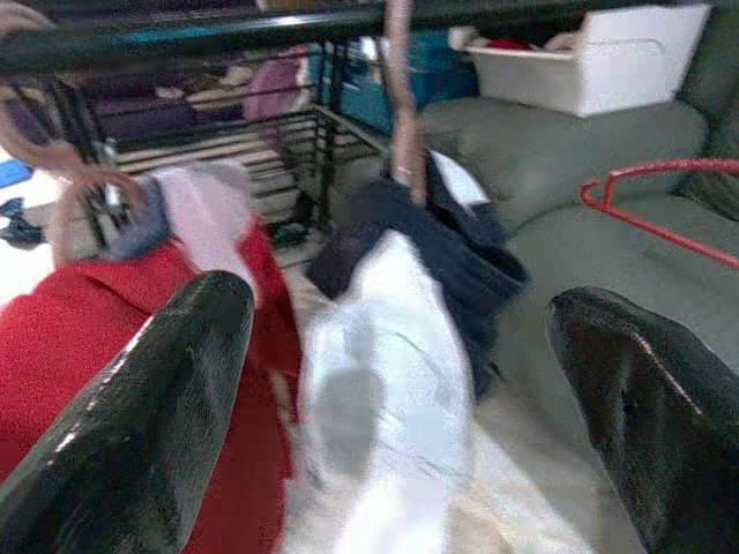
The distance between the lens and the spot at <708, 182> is 100 cm.
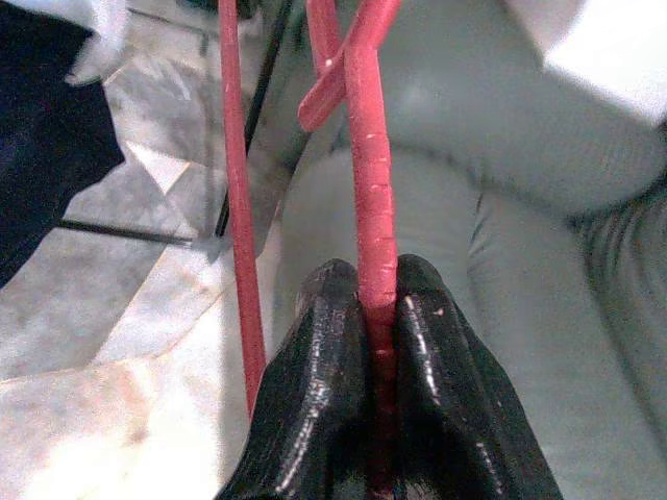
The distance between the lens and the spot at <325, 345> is 6 cm.
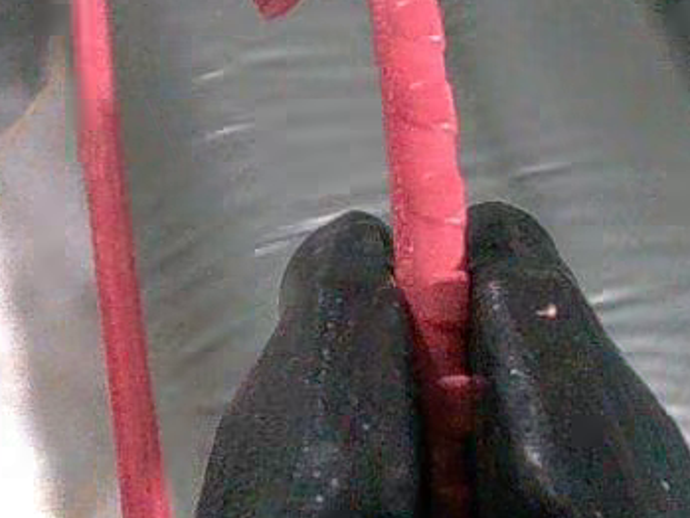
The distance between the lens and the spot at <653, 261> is 54 cm.
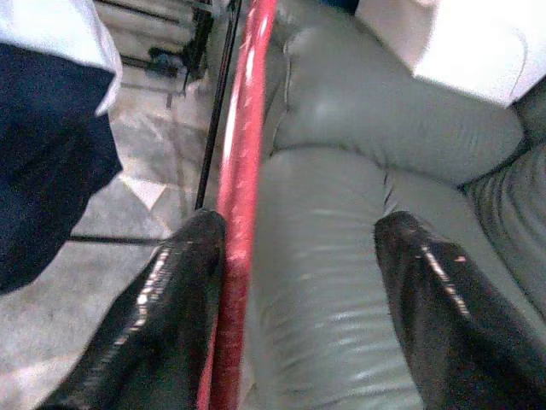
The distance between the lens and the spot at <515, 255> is 68 cm.
